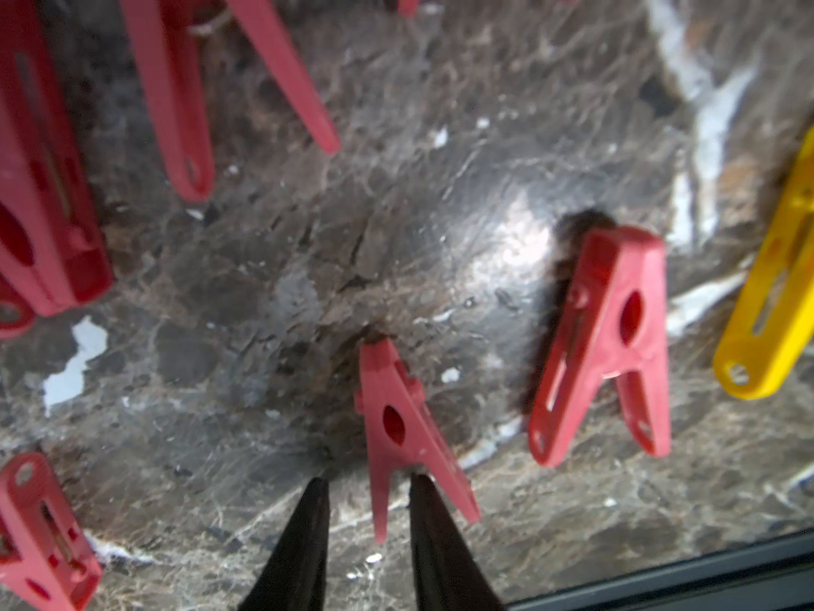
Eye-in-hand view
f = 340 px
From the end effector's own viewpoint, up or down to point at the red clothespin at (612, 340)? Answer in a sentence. For pointing at the red clothespin at (612, 340), the required shift in the wrist image is up.
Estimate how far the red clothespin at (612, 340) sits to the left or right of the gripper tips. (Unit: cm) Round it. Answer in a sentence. For the fingers to line up with the red clothespin at (612, 340), the hand should shift 5 centimeters right.
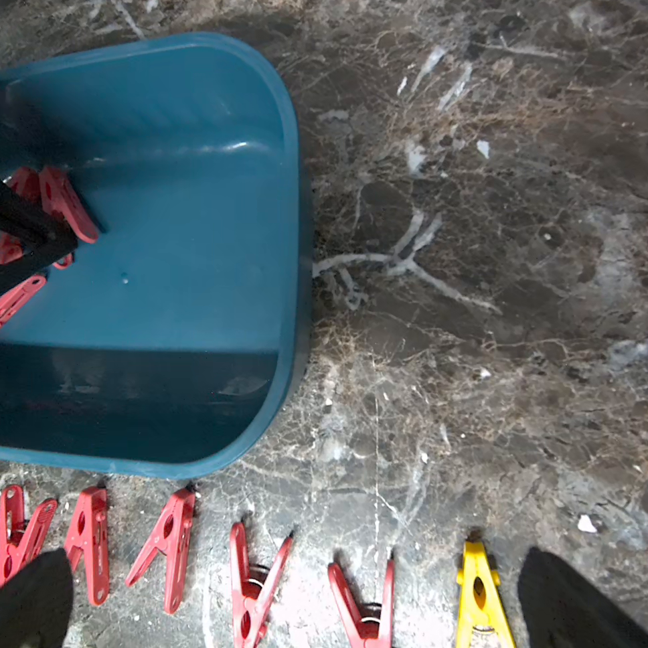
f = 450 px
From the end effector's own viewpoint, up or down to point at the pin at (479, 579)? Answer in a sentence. For pointing at the pin at (479, 579), the required shift in the wrist image is down.
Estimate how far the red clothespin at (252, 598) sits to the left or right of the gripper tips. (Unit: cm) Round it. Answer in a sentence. For the fingers to line up with the red clothespin at (252, 598), the hand should shift 2 centimeters left.
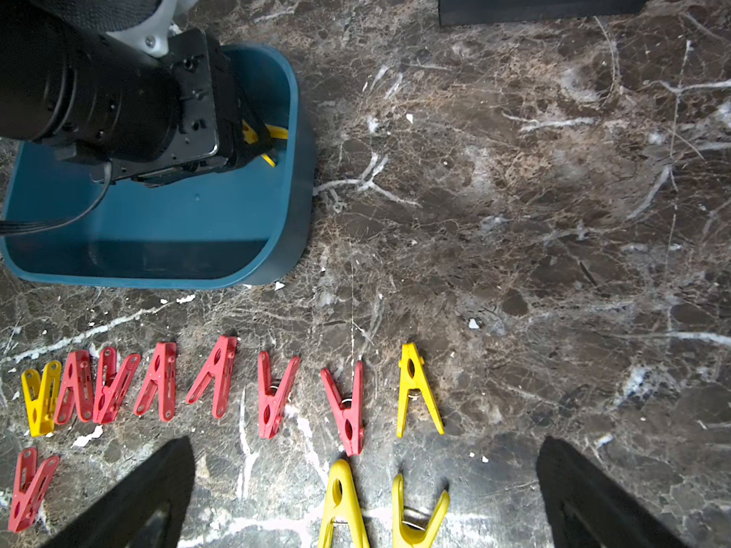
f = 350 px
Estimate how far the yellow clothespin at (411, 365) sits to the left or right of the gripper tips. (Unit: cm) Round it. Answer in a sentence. For the fingers to line up with the yellow clothespin at (411, 365), the hand should shift 3 centimeters right.
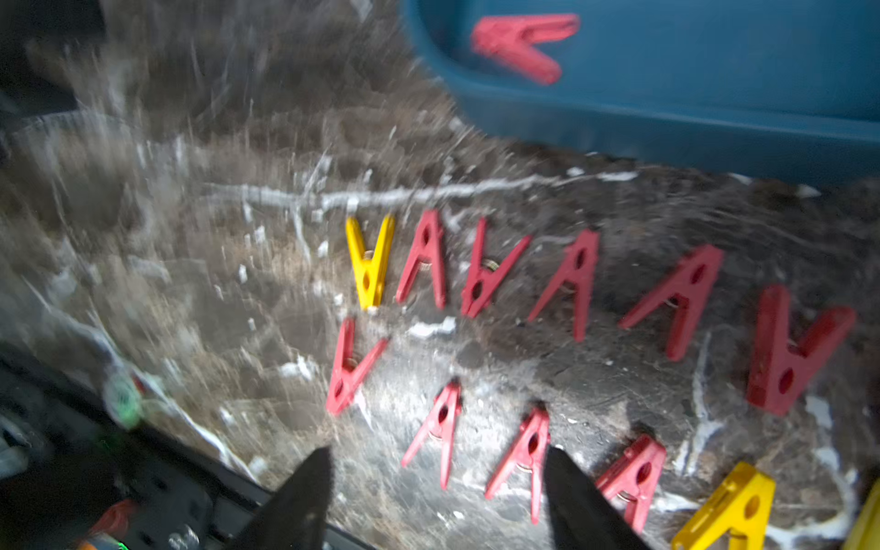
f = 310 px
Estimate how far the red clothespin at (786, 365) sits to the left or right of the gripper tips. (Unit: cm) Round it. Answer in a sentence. For the fingers to line up with the red clothespin at (786, 365), the hand should shift 16 centimeters right.
